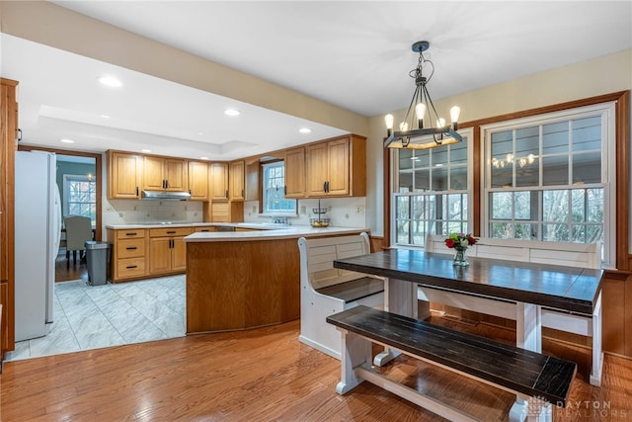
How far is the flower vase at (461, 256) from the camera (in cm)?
223.2
